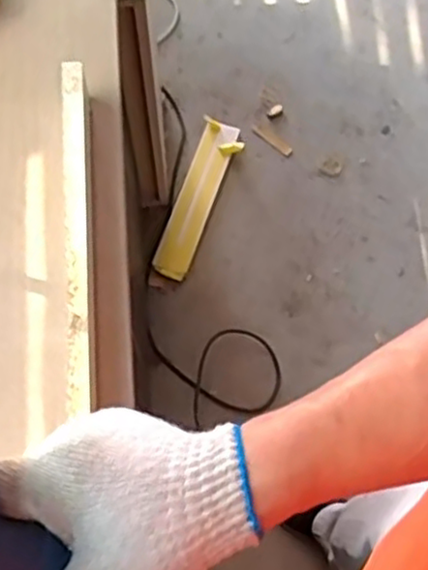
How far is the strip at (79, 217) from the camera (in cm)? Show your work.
Opposite edges: (74, 62), (81, 412)
Real span: about 30.7 cm
Span in the image = sqrt((81 - 74)^2 + (412 - 62)^2) = 350 px
Focal length: about 720 px
Distance = focal length * real span / span in the image = 720 * 30.7 / 350 = 63.2 cm
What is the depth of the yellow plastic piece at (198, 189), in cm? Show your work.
Opposite edges: (226, 124), (168, 279)
Real span: about 36.6 cm
Span in the image = sqrt((226 - 168)^2 + (279 - 124)^2) = 165 px
Distance = focal length * real span / span in the image = 720 * 36.6 / 165 = 159.7 cm
